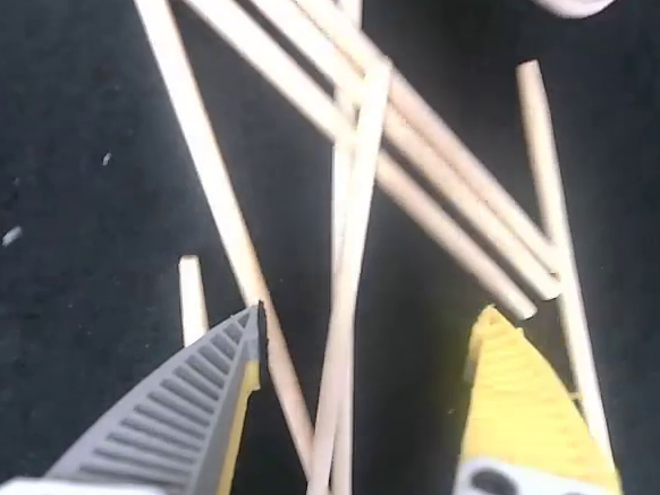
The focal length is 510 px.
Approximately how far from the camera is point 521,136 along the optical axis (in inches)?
6.46

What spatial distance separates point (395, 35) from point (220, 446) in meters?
0.11

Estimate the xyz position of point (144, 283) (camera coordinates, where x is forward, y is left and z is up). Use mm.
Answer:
(134, 48, -9)

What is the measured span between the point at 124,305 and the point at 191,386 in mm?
44

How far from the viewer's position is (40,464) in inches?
5.17

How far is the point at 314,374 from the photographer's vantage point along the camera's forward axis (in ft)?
0.50

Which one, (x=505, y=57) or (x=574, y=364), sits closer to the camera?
(x=505, y=57)

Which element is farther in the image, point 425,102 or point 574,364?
point 574,364

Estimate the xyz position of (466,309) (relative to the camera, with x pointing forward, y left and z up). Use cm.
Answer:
(16.8, -4.4, -2.0)

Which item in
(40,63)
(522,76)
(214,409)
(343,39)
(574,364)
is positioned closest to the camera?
(214,409)

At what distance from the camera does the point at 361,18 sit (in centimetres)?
13.9

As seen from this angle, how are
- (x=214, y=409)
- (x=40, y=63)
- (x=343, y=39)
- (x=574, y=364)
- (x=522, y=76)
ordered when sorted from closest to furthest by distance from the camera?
(x=214, y=409) → (x=40, y=63) → (x=343, y=39) → (x=522, y=76) → (x=574, y=364)

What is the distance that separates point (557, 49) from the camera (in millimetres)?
164

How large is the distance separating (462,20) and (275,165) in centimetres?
6.9

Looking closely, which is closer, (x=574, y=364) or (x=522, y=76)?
(x=522, y=76)

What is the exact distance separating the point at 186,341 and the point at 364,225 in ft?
0.19

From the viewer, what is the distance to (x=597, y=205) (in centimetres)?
18.0

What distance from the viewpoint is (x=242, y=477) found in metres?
0.15

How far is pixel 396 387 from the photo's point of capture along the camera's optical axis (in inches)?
6.44

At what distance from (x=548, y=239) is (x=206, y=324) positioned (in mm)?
114

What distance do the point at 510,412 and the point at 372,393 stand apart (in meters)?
0.07

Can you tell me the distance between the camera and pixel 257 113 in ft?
0.44

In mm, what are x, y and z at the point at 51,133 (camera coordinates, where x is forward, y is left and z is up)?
(120, 65, 27)
